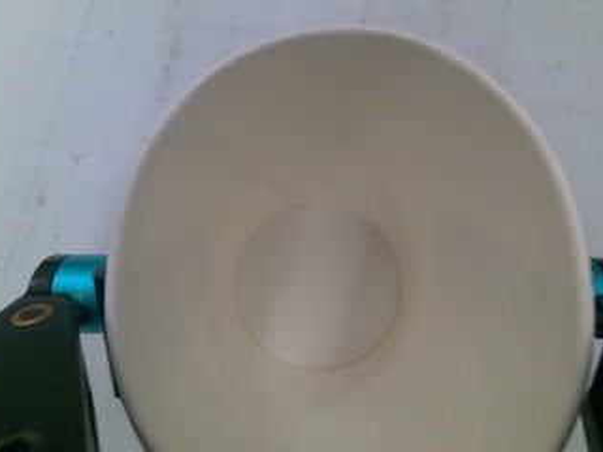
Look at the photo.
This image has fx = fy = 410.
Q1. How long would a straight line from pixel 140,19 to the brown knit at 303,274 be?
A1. I don't see the brown knit anywhere in the frame.

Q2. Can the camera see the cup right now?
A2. yes

